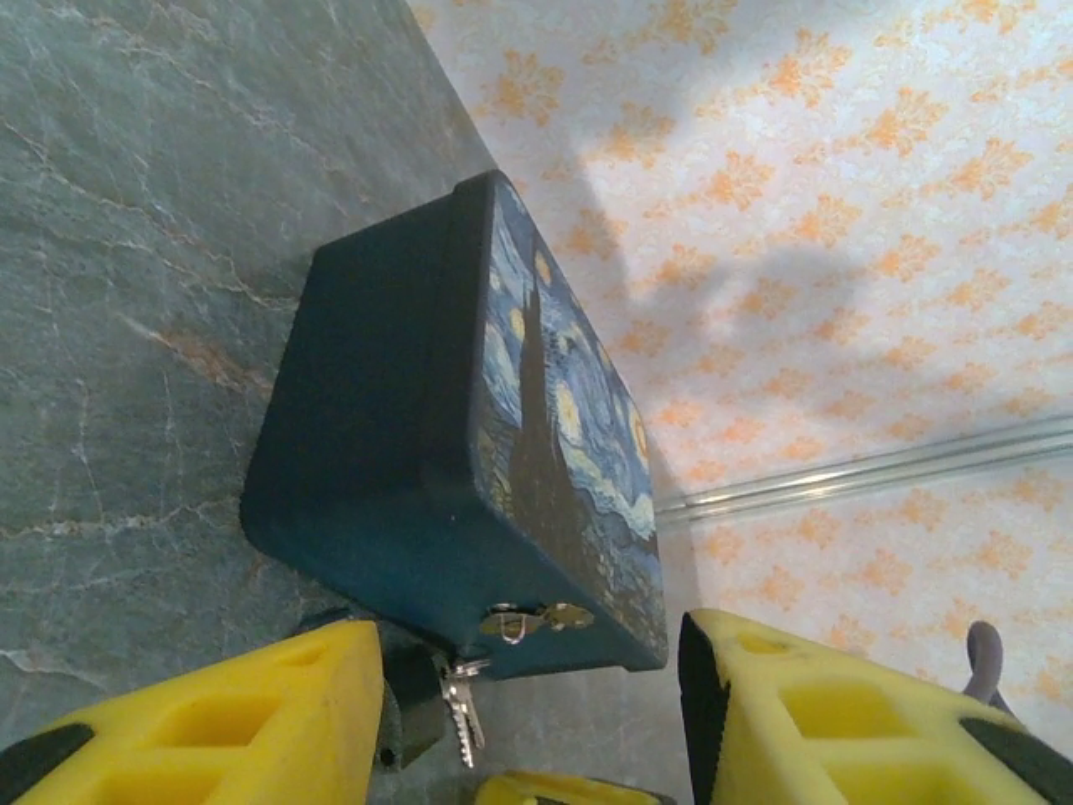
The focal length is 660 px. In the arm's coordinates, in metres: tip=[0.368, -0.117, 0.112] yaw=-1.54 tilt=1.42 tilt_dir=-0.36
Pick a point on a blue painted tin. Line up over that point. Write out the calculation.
Blue painted tin: at (403, 436)
Going straight down, the gripper lands at: (46, 722)
Gap right in the image: about 0.021 m
Gap up in the image: about 0.066 m
Image right, in the arm's axes = (cos(yaw), sin(yaw)) = (cos(-1.54), sin(-1.54)) = (0.031, -1.000)
Image up, in the arm's axes = (-sin(yaw), cos(yaw)) = (1.000, 0.031)
Move = gap right * image right + gap up * image up = 0.021 * (0.031, -1.000) + 0.066 * (1.000, 0.031) = (0.067, -0.019) m
Target = tip + move = (0.368, -0.117) + (0.067, -0.019) = (0.435, -0.136) m
Length of the move = sqrt(0.067^2 + (-0.019)^2) = 0.070 m
Lined up to begin with (within 0.02 m)? 0.070 >= 0.02, so no
